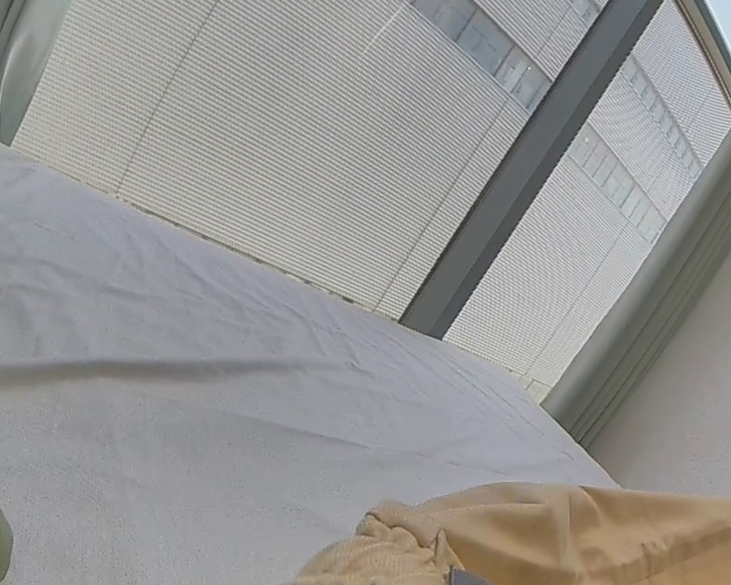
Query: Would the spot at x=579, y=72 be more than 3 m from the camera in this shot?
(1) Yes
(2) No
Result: 2
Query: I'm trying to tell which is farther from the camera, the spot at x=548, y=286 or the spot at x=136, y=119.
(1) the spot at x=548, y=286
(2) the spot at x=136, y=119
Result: 1
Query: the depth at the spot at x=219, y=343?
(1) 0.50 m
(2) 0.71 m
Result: 2
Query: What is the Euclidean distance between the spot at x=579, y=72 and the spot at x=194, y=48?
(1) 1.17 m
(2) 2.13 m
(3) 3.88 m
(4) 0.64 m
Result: 1
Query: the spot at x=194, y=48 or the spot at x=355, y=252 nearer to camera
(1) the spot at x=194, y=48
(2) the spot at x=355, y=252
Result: 1
